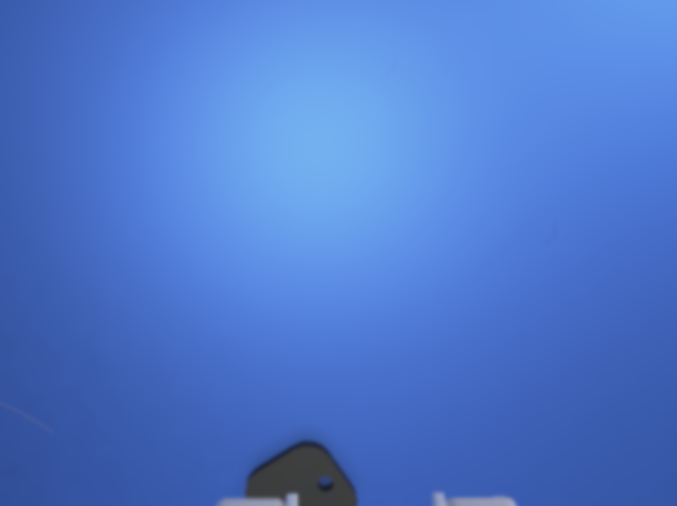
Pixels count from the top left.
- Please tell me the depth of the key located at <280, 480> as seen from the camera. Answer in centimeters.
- Approximately 21.8 centimeters.
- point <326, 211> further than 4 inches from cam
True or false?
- True.
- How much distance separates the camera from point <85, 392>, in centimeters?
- Approximately 21.6 centimeters.
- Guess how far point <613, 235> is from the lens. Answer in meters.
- Approximately 0.209 meters.
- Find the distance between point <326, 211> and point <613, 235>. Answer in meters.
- Approximately 0.067 meters.
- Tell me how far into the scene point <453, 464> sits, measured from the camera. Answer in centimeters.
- Approximately 22.1 centimeters.
